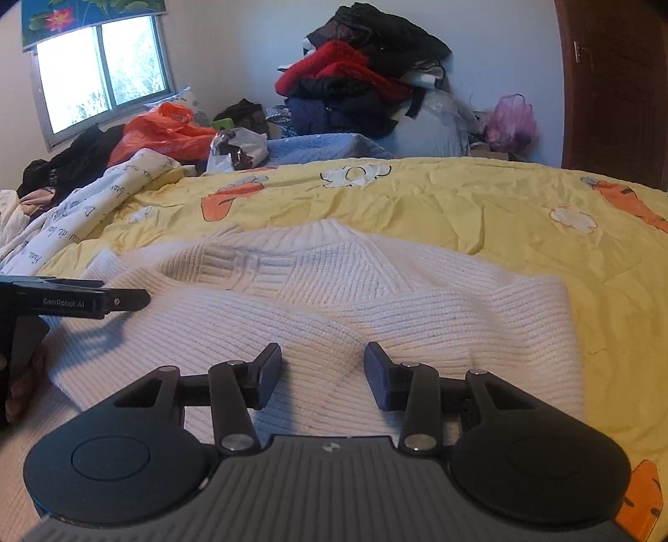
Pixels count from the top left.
Question: how about the point at x=284, y=229, is it farther than 200 mm from the camera
Answer in JSON.
Answer: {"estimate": true}

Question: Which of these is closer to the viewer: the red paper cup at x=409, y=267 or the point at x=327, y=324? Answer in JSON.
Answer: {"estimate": null}

Question: From the viewpoint of this shot, is the yellow carrot-print quilt at x=459, y=209 under 100 mm away? Answer in JSON.
Answer: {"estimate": false}

Question: The white ribbed sweater at x=334, y=300 closer than 100 mm to the lens? Answer in JSON.
Answer: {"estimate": false}

Question: Tell me the distance between the camera and the point at x=156, y=314. [mm] Answer in JSON.
Answer: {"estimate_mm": 200}

